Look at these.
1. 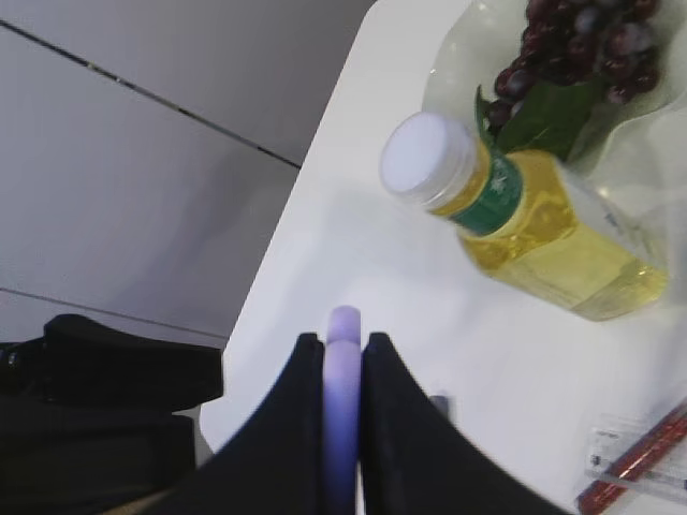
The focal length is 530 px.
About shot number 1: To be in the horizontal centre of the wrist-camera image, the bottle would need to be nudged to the left.
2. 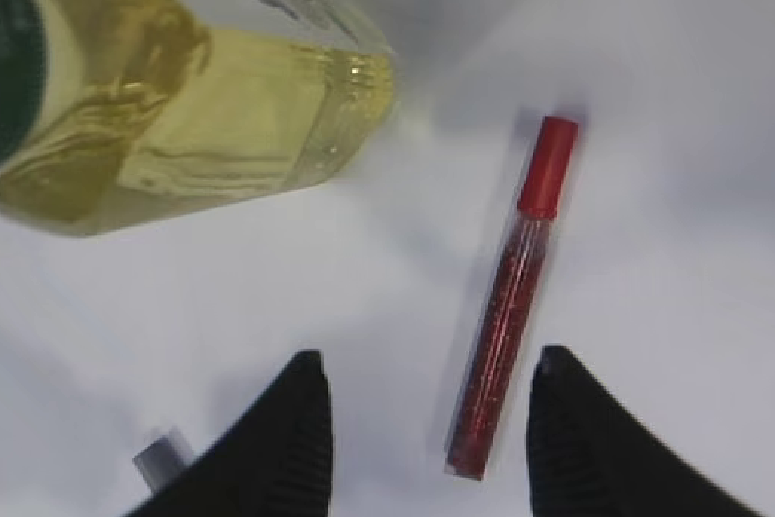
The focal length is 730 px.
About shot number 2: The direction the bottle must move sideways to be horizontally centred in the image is right.
